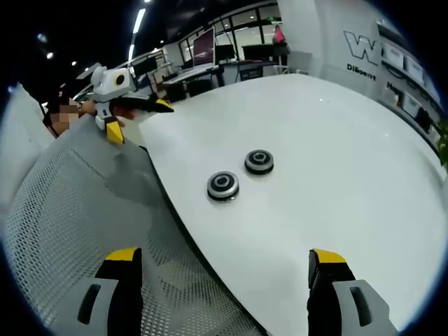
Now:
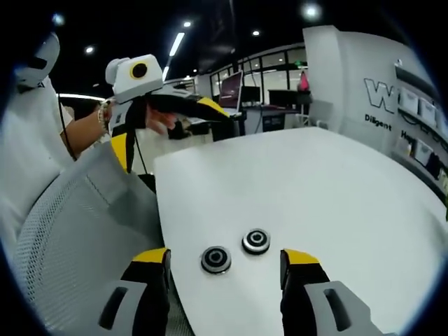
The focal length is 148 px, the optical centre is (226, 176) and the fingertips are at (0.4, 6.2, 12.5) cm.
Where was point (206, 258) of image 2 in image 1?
[213, 185]
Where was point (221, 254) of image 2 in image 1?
[228, 178]
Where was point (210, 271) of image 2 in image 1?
[218, 198]
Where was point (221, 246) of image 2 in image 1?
[226, 171]
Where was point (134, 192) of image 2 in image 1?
[126, 152]
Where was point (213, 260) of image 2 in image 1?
[219, 184]
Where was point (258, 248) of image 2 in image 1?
[262, 166]
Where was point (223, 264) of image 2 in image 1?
[231, 187]
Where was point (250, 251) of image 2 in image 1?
[255, 171]
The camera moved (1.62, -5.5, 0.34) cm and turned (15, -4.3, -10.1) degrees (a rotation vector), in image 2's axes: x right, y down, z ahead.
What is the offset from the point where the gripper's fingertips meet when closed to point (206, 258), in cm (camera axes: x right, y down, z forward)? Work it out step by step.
Match in image 1: (213, 185)
Lens distortion: too large to triangulate
Depth ~ 18.3 cm
Right of the camera ~ -2.7 cm
Down from the camera ~ 11.4 cm
From the fingertips = (right, down, depth) - fingertips = (-2.7, 11.4, 18.3) - (0.4, 6.2, 12.5) = (-3.1, 5.2, 5.8) cm
If I closed now, would that point be between the fingertips? no
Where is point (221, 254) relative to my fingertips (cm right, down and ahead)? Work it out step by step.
Match in image 1: (228, 178)
Lens distortion: too large to triangulate
Depth ~ 18.8 cm
Right of the camera ~ -0.6 cm
Down from the camera ~ 10.9 cm
From the fingertips = (right, down, depth) - fingertips = (-0.6, 10.9, 18.8) - (0.4, 6.2, 12.5) = (-1.0, 4.7, 6.3) cm
If I closed now, would that point be between the fingertips? no
